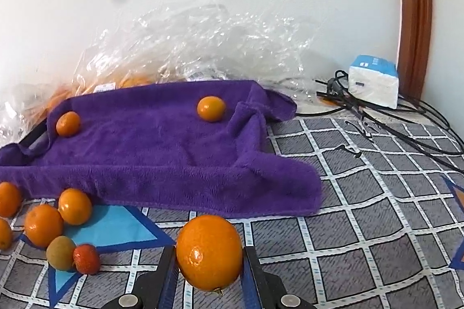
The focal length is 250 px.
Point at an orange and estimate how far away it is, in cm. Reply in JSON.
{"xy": [209, 247], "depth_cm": 10.2}
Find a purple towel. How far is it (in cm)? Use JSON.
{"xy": [144, 148], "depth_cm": 27.7}
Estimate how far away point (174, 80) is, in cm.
36.5
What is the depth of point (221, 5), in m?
0.385
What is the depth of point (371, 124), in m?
0.278
